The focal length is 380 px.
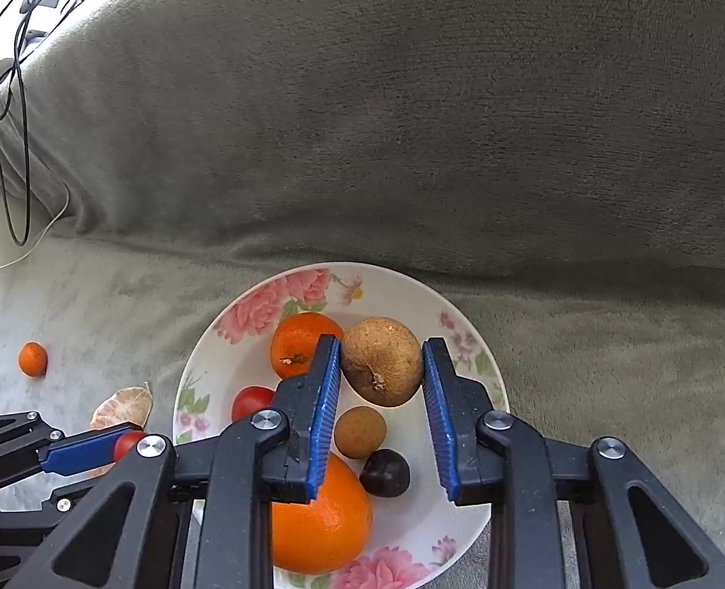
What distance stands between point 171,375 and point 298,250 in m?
0.130

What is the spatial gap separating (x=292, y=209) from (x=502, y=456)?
185 mm

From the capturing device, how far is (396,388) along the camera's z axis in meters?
0.112

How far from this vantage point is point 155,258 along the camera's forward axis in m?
0.295

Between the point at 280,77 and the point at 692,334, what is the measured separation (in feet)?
0.829

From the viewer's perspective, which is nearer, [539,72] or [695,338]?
[539,72]

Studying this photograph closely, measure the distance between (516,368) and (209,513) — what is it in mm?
171

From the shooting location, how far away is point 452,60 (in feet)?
0.345

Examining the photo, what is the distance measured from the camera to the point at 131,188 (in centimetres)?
25.8

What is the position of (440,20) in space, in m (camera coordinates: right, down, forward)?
(0.024, -0.083, 0.092)

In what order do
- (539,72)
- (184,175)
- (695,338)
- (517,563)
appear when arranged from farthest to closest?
(184,175), (695,338), (539,72), (517,563)

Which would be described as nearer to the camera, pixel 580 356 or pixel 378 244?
pixel 580 356

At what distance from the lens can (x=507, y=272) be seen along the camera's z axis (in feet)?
0.664

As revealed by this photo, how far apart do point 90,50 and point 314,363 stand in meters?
0.189

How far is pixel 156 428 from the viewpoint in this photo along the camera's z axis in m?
0.233

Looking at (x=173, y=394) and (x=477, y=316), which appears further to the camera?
(x=173, y=394)

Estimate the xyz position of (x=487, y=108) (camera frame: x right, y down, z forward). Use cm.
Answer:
(4.4, -6.5, 11.8)

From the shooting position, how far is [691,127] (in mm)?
87

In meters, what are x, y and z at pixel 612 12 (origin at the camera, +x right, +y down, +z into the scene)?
(0.071, -0.078, 0.067)

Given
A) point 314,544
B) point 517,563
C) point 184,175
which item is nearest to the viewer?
point 517,563

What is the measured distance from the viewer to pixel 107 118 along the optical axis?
0.581ft

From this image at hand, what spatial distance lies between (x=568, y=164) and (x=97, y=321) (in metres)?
0.372

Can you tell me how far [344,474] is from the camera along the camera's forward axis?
152 mm
